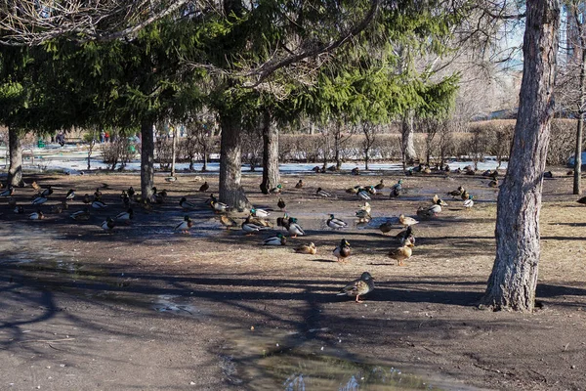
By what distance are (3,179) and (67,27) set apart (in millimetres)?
21102

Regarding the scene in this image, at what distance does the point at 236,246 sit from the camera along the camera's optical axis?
45.3 feet

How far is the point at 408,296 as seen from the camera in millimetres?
9164

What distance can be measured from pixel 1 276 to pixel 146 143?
957 cm

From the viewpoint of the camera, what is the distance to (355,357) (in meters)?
7.04

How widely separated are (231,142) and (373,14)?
285 inches

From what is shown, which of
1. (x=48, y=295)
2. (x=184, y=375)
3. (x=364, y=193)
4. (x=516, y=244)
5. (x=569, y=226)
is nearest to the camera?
(x=184, y=375)

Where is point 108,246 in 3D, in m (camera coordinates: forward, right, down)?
(14.06, -3.98, 1.11)

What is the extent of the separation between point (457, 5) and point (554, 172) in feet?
67.1

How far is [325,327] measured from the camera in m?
7.98

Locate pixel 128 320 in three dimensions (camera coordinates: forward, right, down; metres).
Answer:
(8.49, -2.15, 1.63)

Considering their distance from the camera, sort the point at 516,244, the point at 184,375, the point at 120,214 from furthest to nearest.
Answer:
the point at 120,214 → the point at 516,244 → the point at 184,375

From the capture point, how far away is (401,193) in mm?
24250

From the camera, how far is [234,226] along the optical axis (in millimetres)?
16422

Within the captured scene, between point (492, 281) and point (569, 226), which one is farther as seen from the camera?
point (569, 226)

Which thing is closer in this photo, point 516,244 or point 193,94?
point 516,244

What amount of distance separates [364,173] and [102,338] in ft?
83.4

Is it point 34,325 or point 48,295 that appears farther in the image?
point 48,295

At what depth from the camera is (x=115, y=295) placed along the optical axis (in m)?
9.81

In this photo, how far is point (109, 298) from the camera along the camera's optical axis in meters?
9.63

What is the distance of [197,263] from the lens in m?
12.1

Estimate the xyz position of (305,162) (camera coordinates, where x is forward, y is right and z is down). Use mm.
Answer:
(40688, 764, -2048)

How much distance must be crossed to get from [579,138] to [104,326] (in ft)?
57.9
